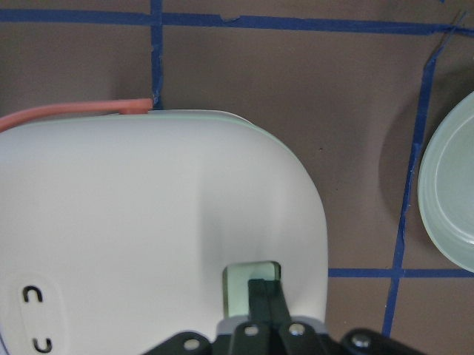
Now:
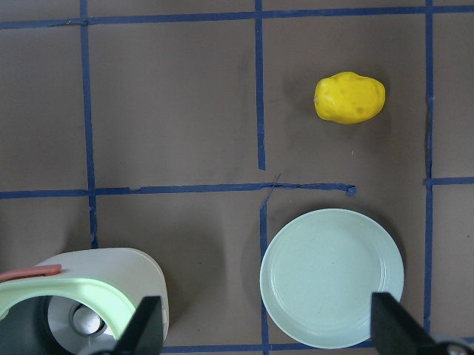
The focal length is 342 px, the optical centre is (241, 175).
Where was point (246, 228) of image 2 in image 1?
[399, 97]
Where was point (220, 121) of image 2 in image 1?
out of view
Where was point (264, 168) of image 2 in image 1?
[442, 1]
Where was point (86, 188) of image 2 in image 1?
[147, 11]
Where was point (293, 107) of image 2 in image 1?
out of view
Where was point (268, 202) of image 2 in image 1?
[439, 56]
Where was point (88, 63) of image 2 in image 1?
out of view
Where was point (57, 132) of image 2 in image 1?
out of view
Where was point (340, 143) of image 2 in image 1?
out of view
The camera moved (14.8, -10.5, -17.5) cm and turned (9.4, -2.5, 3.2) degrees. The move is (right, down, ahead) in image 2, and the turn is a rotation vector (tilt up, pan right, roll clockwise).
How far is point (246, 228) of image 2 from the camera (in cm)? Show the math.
In image 1: (399, 97)
Lens distortion: small
With the camera's turn undone = (399, 97) rotated by (-9.4, 2.5, -3.2) degrees = (410, 144)
Parallax in x = 410 - 246 = 164 px
Pixels from centre = 410 - 241 = 169 px
Depth = (focal length · move right - pixels from centre · move ahead) / parallax = (342 · 14.8 - 169 · (-17.5)) / 164 = (5061.6 - (-2957.5)) / 164 = 8019.1 / 164 = 48.9 cm
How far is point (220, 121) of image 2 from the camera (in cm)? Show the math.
In image 1: out of view, so can't triangulate
Depth by eye ≈ 47.9 cm
